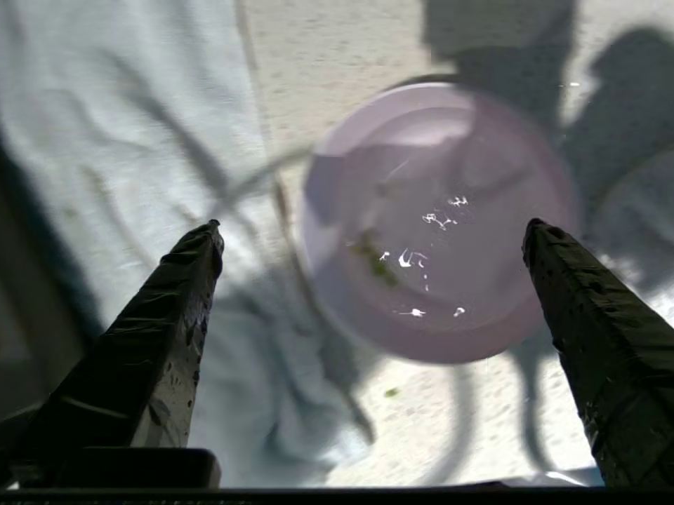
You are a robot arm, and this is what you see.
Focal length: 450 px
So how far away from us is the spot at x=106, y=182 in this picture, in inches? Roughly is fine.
11 in
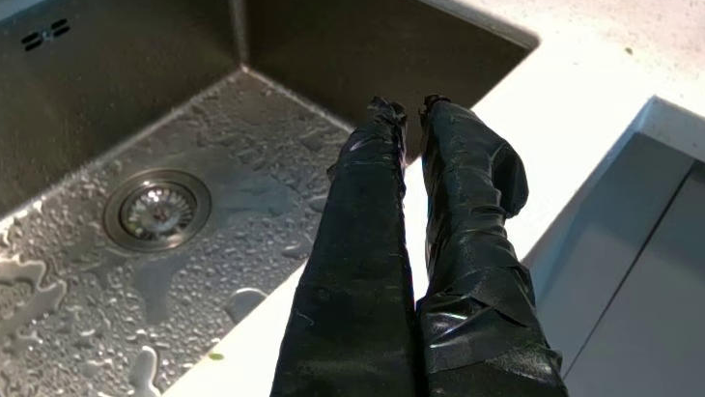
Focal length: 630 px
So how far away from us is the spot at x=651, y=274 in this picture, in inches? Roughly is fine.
24 in
